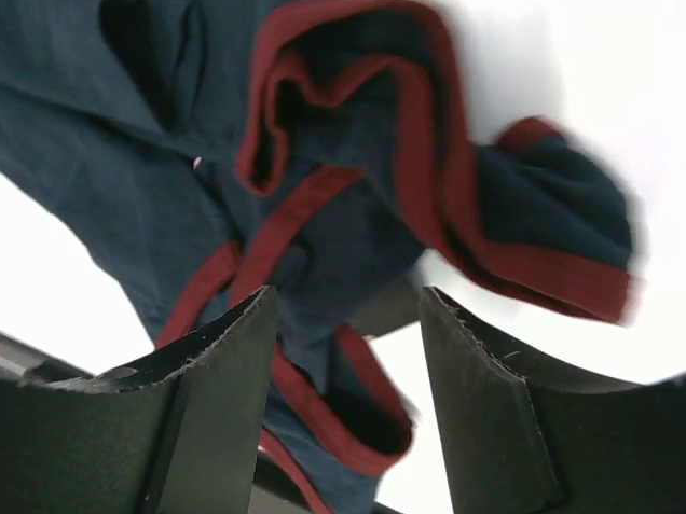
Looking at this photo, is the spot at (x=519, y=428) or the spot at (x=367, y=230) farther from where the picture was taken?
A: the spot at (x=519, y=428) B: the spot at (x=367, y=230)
B: the spot at (x=367, y=230)
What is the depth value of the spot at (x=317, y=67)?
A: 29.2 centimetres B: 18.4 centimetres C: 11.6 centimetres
B: 18.4 centimetres
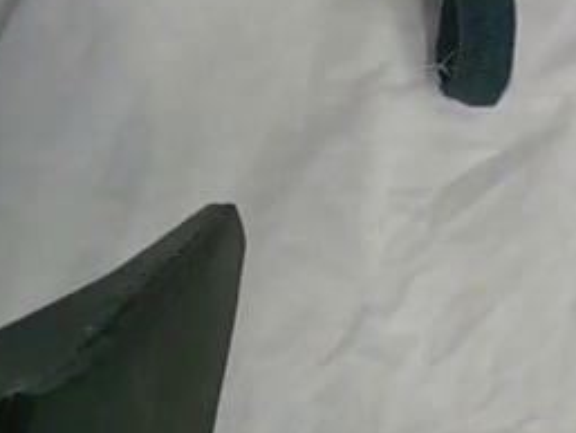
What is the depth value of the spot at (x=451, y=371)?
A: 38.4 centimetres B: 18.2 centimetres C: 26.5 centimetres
C: 26.5 centimetres
